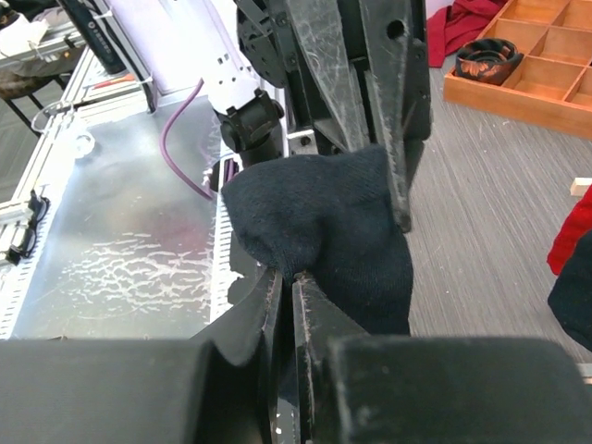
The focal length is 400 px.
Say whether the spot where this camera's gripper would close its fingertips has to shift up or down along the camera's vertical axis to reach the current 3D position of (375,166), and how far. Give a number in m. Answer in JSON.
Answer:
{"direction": "up", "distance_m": 0.040}

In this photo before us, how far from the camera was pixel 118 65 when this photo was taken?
1.030 meters

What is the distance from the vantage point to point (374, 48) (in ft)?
0.529

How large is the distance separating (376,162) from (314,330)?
0.080m

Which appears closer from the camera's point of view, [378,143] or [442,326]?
[378,143]

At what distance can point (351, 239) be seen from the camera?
137 millimetres

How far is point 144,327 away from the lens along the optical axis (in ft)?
1.847

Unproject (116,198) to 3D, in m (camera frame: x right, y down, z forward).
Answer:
(-0.337, -0.044, 0.747)

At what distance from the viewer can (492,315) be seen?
458 mm

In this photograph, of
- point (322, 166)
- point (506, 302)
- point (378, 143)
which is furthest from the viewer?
point (506, 302)

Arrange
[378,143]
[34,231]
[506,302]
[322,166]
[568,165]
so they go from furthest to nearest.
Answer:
[34,231]
[568,165]
[506,302]
[378,143]
[322,166]

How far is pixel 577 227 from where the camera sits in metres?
0.281

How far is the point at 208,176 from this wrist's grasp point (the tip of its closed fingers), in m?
0.592

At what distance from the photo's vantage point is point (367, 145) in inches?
5.94

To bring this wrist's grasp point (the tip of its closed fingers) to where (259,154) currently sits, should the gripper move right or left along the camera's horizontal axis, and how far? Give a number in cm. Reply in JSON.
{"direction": "left", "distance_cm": 5.4}

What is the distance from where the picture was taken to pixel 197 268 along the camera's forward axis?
59.9cm

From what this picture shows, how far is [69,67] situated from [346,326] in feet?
4.969

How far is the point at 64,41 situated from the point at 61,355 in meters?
1.515

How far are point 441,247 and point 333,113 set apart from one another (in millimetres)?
408

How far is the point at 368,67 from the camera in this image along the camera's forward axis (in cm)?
16.5

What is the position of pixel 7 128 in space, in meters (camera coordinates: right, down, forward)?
(-2.162, -0.705, 2.971)

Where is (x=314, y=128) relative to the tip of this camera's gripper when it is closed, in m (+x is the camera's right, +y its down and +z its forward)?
(0.013, -0.068, 0.059)

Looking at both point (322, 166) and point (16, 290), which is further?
point (16, 290)

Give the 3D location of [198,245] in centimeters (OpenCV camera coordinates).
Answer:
(-15.3, 3.7, 62.6)

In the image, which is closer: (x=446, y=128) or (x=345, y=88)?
(x=345, y=88)

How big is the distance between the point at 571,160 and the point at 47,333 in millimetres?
802

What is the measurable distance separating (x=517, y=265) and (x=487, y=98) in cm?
28.3
